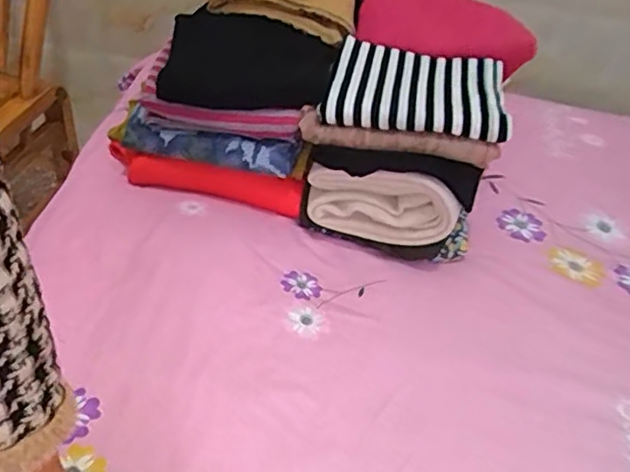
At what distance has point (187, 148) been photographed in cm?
74.7

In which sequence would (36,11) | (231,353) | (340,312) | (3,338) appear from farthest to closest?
1. (36,11)
2. (340,312)
3. (231,353)
4. (3,338)

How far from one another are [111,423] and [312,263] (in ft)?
0.96

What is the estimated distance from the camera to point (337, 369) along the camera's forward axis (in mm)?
639

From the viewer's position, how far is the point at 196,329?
24.96 inches

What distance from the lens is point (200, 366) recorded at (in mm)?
605

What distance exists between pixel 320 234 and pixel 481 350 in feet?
0.79

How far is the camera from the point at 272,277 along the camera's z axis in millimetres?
707

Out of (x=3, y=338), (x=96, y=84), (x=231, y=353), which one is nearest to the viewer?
(x=3, y=338)

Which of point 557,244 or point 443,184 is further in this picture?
point 557,244

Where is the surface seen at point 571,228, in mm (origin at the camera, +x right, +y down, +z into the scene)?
(335, -10, 819)

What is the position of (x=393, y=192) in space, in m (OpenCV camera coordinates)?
(0.090, -0.050, 0.710)

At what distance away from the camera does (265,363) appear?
62.7 cm

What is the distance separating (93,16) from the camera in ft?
4.76

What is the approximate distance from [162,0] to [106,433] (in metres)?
1.11

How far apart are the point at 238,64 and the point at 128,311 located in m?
0.35

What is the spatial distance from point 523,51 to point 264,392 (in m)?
0.49

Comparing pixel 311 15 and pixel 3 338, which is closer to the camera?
pixel 3 338

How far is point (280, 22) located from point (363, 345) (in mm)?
436

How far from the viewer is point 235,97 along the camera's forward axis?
756 millimetres

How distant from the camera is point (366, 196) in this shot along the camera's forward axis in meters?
0.72

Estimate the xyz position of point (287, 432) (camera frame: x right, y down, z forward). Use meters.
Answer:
(-0.026, 0.185, 0.576)
